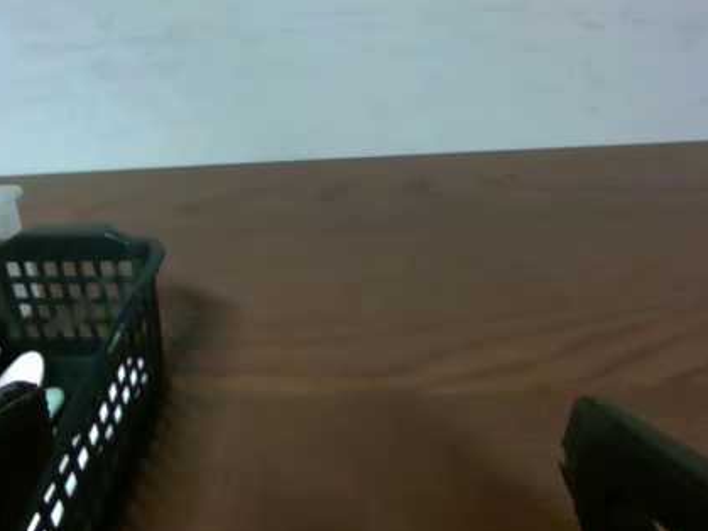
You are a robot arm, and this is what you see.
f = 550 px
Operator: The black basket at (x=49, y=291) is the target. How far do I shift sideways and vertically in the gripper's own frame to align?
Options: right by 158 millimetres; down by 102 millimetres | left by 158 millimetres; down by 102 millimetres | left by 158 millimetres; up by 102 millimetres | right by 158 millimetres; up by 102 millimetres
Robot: left by 158 millimetres; down by 102 millimetres
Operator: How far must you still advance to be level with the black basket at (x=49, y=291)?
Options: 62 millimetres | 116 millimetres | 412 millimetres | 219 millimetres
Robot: 219 millimetres
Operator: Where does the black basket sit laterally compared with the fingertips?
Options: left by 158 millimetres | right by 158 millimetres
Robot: left by 158 millimetres
